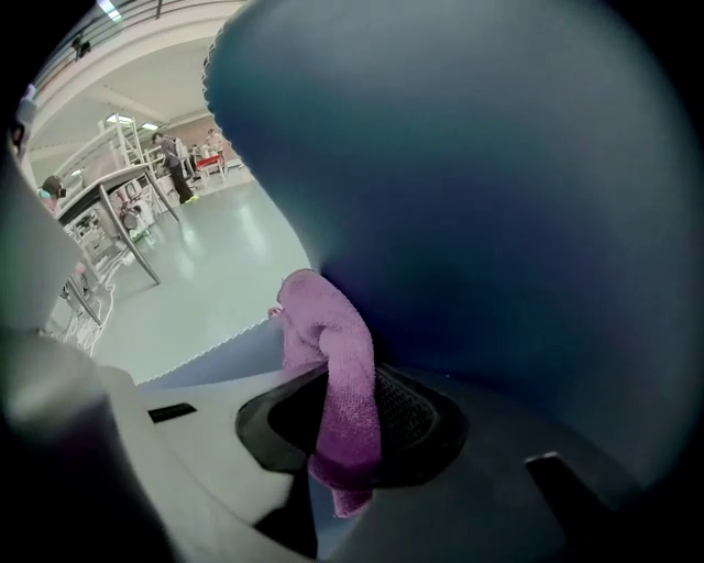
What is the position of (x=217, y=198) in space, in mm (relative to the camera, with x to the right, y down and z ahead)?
(-2049, -1224, 1939)

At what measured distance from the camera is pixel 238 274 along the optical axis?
0.893m

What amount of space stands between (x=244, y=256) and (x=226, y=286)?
27.3cm

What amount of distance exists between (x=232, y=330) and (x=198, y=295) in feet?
1.256

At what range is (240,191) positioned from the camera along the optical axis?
2.070 metres

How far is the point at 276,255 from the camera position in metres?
1.029

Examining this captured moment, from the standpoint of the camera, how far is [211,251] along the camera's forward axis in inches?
40.98

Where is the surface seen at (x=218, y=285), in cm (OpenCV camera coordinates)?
(-79.3, 3.4, 81.9)

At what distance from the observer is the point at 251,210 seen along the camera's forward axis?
1.545 metres

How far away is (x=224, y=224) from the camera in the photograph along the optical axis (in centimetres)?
133.1

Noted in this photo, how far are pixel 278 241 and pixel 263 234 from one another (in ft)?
0.632

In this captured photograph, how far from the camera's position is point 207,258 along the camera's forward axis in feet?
3.205

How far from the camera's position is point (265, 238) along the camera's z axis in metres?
1.174

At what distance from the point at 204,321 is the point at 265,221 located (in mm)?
1030

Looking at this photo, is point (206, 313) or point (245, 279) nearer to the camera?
point (206, 313)
